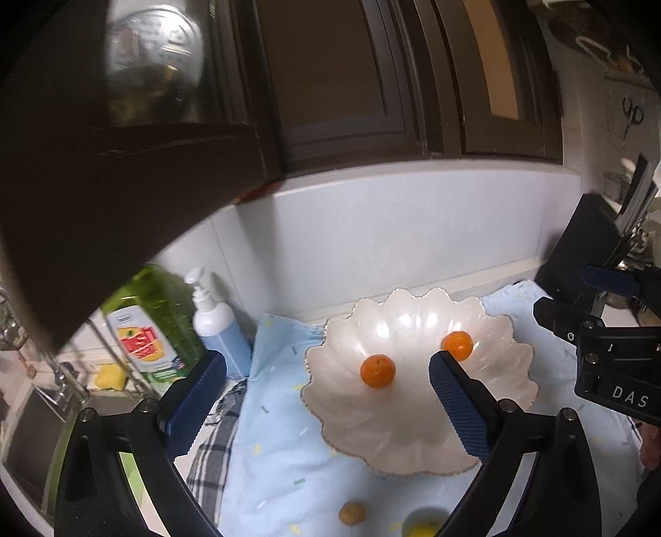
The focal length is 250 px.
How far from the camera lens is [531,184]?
1.087 feet

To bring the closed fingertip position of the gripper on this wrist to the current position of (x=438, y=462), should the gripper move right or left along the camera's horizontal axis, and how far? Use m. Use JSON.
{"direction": "right", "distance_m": 0.108}

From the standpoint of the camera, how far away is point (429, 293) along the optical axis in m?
0.37

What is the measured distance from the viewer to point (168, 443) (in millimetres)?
54

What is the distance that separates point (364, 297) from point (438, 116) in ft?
1.10

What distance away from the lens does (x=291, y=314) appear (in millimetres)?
396

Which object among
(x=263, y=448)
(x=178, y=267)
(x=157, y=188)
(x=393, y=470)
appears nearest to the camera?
(x=157, y=188)

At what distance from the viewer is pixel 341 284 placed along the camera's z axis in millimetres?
382

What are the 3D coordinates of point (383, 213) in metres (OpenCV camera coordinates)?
(0.077, -0.092, 0.334)

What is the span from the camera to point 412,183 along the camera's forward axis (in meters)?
0.32

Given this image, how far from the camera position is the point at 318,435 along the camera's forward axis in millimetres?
268

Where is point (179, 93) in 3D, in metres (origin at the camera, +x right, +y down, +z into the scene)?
(-0.169, -0.214, 0.194)

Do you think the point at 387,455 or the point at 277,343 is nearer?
the point at 387,455

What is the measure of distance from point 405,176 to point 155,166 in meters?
0.30

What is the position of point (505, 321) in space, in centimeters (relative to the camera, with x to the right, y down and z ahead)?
(24.1, 5.5, 28.1)

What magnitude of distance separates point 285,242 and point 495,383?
33.6 centimetres

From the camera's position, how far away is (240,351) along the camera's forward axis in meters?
0.34

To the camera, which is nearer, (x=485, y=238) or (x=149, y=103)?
(x=149, y=103)

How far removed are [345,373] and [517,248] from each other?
1.319 ft

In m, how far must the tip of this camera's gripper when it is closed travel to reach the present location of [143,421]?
0.10

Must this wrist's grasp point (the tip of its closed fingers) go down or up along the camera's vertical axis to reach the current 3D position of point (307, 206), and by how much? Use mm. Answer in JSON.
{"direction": "up", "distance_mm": 130}

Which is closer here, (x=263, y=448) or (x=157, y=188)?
(x=157, y=188)

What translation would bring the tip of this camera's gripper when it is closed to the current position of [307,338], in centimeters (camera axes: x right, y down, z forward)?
(-3.2, 5.4, 25.8)

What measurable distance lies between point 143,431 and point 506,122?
60.7 centimetres

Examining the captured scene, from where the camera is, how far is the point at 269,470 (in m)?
0.23

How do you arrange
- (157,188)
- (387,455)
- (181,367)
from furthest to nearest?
1. (181,367)
2. (387,455)
3. (157,188)

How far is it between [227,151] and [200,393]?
0.19 m
